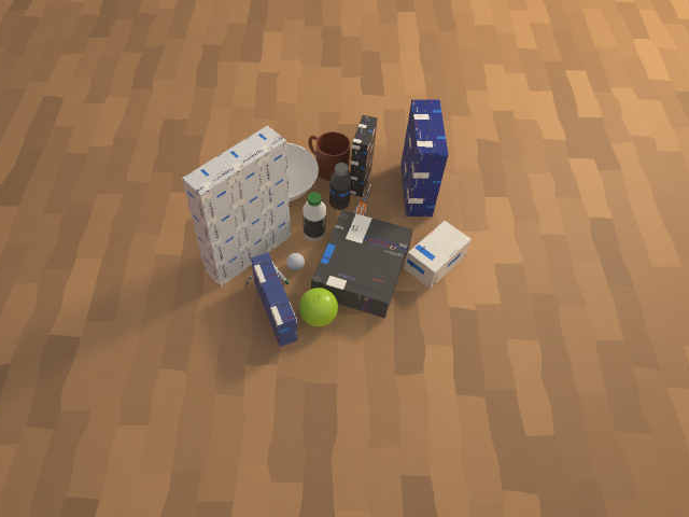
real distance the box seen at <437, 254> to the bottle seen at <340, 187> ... 0.27 metres
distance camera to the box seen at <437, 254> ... 1.33 metres
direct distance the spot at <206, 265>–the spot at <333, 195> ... 0.34 metres
